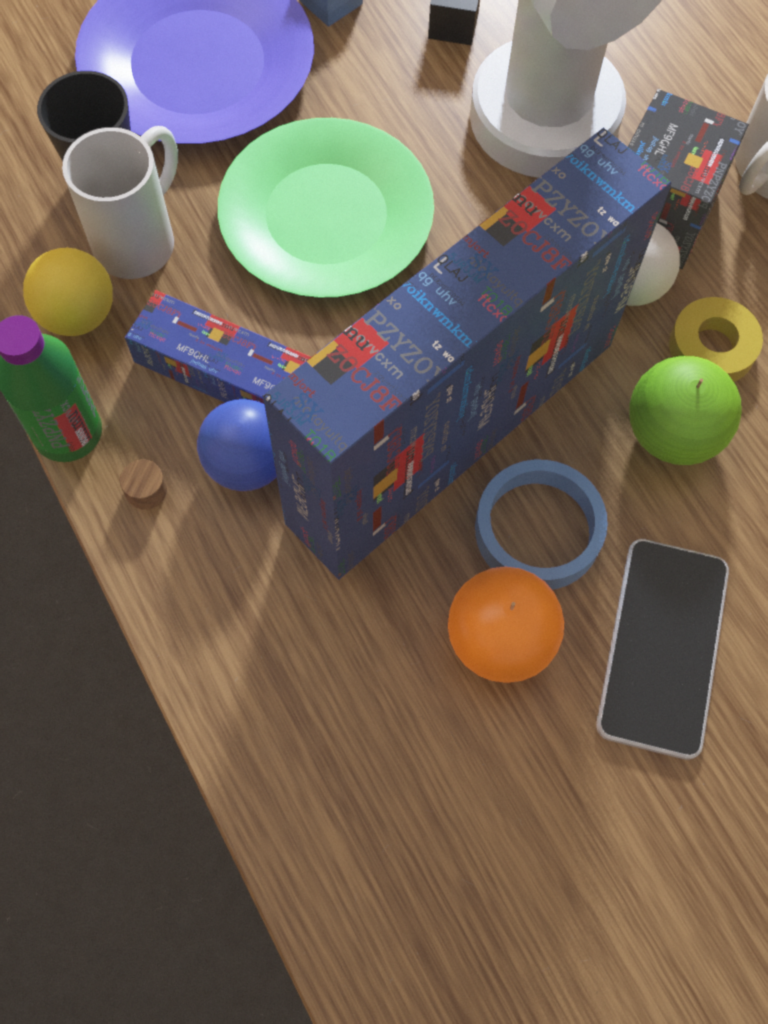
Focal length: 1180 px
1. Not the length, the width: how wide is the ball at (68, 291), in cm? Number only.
6.5
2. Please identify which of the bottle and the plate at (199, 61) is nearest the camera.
bottle
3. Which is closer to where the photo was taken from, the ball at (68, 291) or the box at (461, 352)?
box
